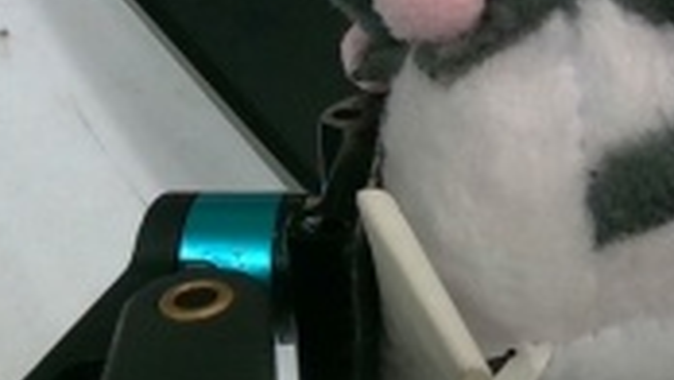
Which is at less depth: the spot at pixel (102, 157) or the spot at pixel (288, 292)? The spot at pixel (288, 292)
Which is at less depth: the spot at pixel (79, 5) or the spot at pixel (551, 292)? The spot at pixel (551, 292)
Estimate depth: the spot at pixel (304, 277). Approximately 8.1 centimeters
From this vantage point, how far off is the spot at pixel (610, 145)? Approximately 6.9 centimeters
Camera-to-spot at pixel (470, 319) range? Approximately 7.8 centimeters
